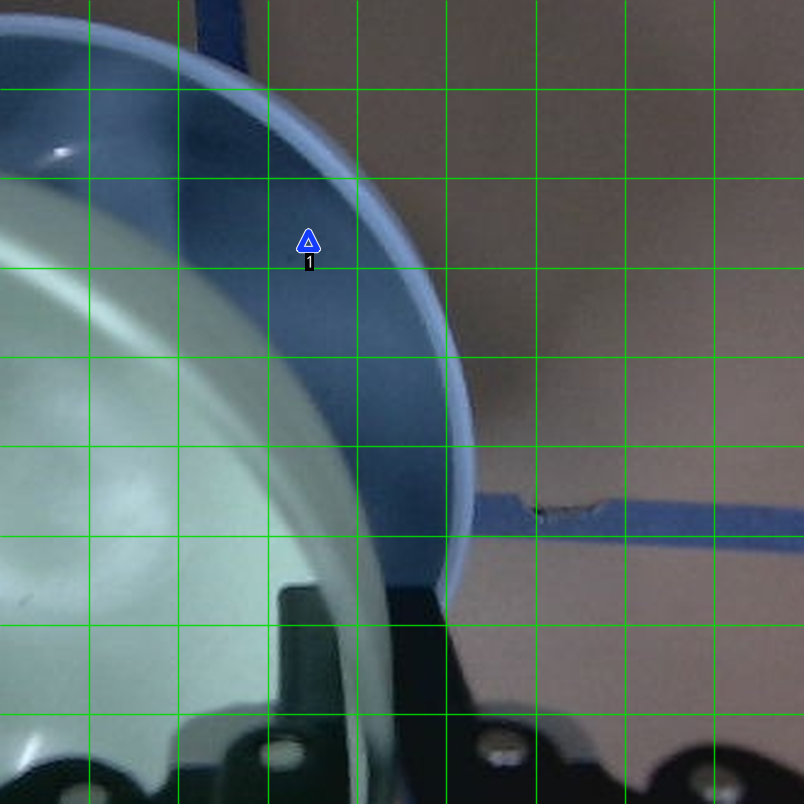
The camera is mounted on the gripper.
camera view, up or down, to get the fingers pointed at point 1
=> To be aimed dead at point 1, I should move in my camera view up.
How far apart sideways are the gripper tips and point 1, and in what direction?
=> The lateral offset of point 1 from the gripper fingertips is 5 mm left.
